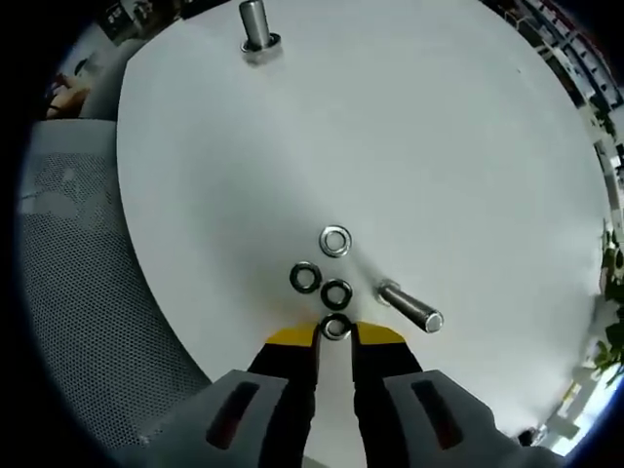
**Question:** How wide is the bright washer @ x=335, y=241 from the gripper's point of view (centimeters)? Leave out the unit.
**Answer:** 1.9

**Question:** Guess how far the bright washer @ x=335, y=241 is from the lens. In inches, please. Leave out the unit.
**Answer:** 4.9

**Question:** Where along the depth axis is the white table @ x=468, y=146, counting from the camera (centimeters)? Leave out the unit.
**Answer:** 13.2

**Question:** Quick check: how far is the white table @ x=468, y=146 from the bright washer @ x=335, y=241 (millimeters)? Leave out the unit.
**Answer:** 138

